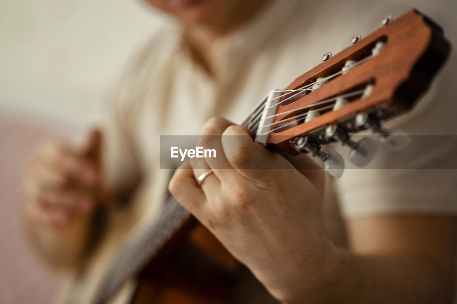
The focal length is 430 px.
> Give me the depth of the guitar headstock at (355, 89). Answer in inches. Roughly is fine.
roughly 15 inches
